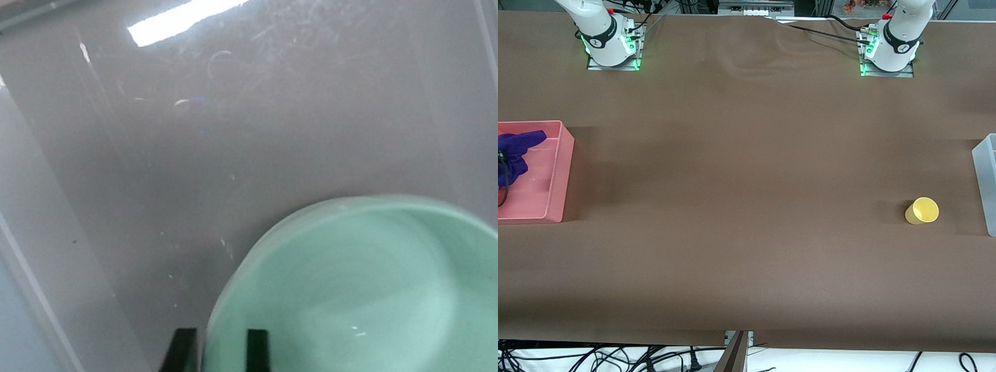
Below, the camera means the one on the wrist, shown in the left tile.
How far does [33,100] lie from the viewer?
174 mm

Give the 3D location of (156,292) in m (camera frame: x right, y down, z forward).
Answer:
(-0.038, 0.044, 0.195)

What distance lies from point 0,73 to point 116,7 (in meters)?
0.048

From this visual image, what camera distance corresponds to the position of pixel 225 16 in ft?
0.567

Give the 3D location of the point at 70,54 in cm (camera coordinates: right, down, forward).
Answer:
(-6.5, -4.8, 17.2)

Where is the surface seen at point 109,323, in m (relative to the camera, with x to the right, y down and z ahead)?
(-0.057, 0.056, 0.195)

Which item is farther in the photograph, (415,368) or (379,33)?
(415,368)

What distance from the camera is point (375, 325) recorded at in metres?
0.201

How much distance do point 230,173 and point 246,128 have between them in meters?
0.019

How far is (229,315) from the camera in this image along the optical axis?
0.582ft

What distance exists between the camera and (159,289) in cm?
19.5

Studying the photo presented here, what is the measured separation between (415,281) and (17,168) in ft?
0.536

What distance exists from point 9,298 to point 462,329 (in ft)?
0.591

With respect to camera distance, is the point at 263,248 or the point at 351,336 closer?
the point at 263,248

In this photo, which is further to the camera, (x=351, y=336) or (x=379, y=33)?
(x=351, y=336)

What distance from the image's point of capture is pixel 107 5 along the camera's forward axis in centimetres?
16.9

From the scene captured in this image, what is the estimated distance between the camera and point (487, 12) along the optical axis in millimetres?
180

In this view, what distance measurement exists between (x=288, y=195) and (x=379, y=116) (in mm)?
47

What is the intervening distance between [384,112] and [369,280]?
0.069 meters

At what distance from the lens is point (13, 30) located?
168 millimetres

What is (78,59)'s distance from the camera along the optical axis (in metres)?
0.172
